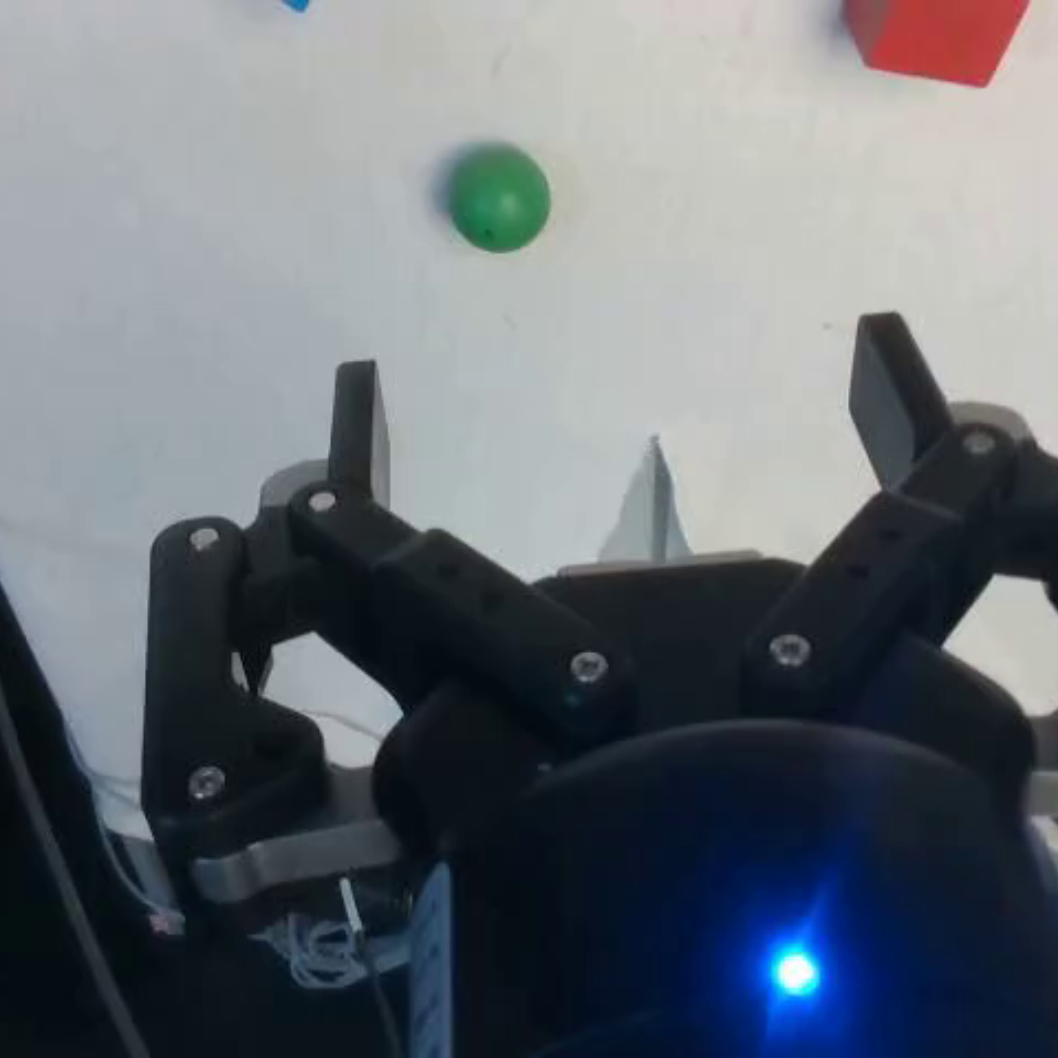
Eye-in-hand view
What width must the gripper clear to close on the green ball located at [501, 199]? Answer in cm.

about 4.1 centimeters

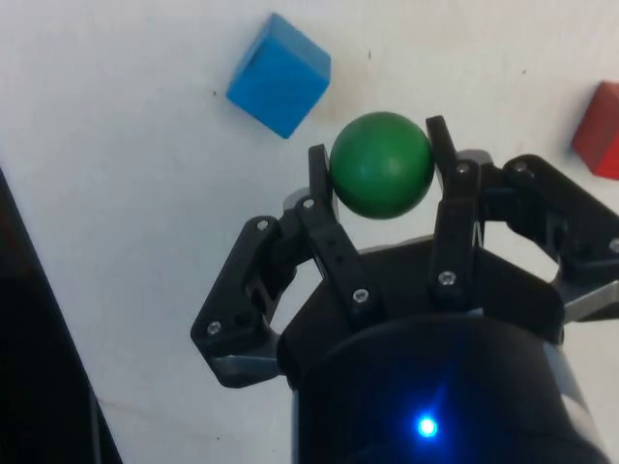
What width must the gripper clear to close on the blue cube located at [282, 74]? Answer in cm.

about 5.3 centimeters

